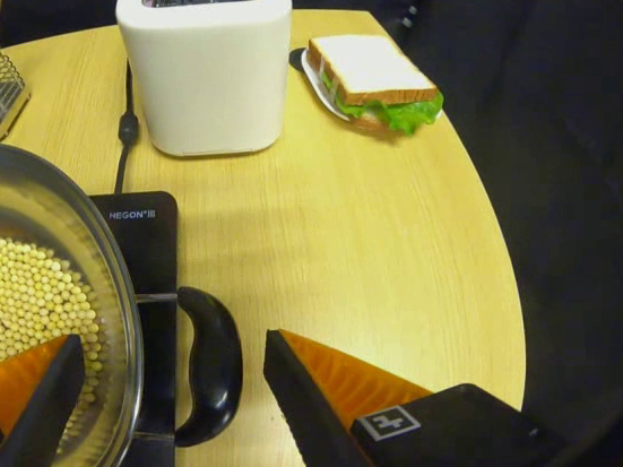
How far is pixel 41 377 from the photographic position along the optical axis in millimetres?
90

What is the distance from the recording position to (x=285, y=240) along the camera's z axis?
290 millimetres

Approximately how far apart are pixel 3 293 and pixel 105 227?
13.4 centimetres

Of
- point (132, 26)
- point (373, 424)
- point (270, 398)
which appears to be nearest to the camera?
point (373, 424)

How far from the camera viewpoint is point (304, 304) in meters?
0.270

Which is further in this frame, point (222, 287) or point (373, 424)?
point (222, 287)

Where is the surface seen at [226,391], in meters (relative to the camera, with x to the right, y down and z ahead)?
(-0.026, 0.069, 0.125)

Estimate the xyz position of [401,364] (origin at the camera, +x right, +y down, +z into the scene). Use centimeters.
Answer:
(7.9, 11.3, 26.1)

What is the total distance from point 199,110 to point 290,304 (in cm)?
17.9

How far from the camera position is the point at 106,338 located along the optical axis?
18.0 cm

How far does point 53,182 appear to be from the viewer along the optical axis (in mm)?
151

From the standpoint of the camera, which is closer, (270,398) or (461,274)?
(270,398)

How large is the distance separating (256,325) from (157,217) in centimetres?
11.3

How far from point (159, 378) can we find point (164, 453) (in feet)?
0.200

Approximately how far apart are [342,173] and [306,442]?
264 mm

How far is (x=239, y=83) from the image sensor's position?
0.231m

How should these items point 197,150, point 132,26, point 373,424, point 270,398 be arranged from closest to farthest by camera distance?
point 373,424 < point 132,26 < point 270,398 < point 197,150

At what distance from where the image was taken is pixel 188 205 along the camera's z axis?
29.2 centimetres

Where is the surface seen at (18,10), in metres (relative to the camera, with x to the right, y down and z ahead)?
(-0.466, -0.442, 0.357)

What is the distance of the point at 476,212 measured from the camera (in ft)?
1.086

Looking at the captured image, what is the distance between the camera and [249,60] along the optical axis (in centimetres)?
21.3

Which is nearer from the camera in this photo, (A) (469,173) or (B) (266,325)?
(B) (266,325)

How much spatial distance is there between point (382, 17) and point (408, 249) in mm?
667
